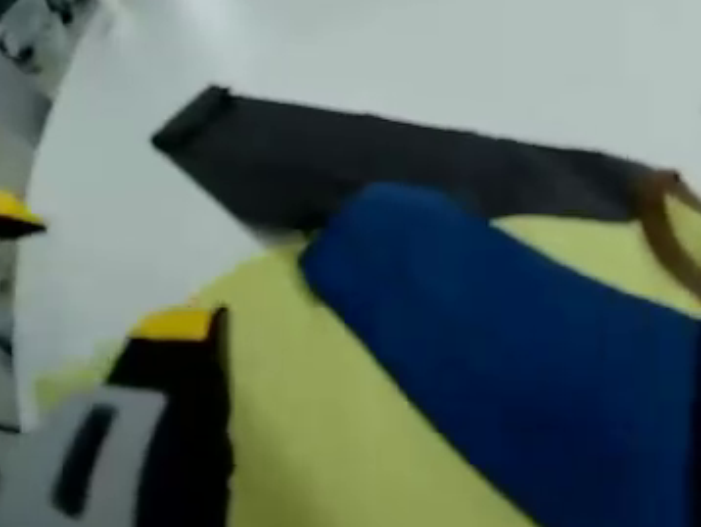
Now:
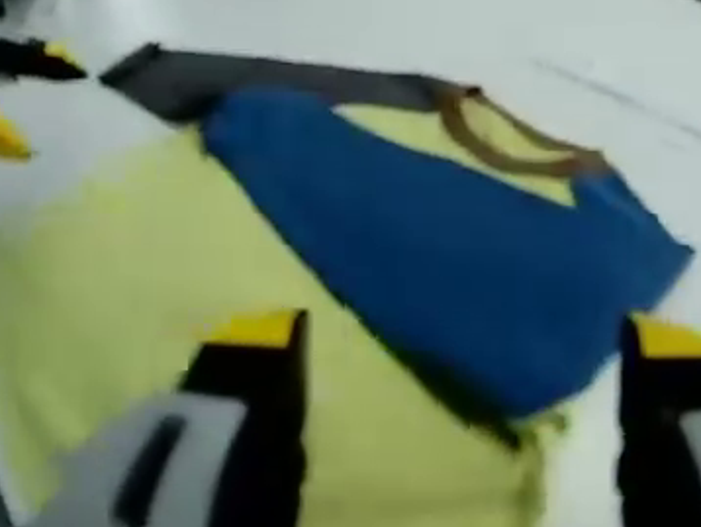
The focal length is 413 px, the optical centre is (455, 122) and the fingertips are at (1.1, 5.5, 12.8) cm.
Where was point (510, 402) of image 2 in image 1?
out of view
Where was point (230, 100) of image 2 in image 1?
[348, 211]
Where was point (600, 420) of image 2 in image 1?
out of view
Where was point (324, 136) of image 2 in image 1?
[498, 280]
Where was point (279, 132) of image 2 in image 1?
[429, 274]
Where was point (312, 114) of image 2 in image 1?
[470, 235]
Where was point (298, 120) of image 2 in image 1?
[454, 248]
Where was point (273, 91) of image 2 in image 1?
[408, 193]
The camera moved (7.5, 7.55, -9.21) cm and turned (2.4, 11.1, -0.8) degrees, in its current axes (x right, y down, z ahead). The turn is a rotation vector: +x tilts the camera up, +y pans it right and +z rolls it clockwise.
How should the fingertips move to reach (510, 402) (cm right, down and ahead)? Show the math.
In image 1: out of view, so can't triangulate
Estimated depth ≈ 13.6 cm
Right of the camera ≈ 2.2 cm
Down from the camera ≈ 11.1 cm
Offset = (right, down, depth) - fingertips = (2.2, 11.1, 13.6) - (1.1, 5.5, 12.8) = (1.1, 5.6, 0.8) cm
Between the fingers? no
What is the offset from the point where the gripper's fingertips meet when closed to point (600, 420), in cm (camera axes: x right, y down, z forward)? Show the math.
In image 1: out of view, so can't triangulate
Estimated depth ≈ 14.1 cm
Right of the camera ≈ 6.5 cm
Down from the camera ≈ 13.3 cm
Offset = (right, down, depth) - fingertips = (6.5, 13.3, 14.1) - (1.1, 5.5, 12.8) = (5.4, 7.8, 1.3) cm
Between the fingers? no
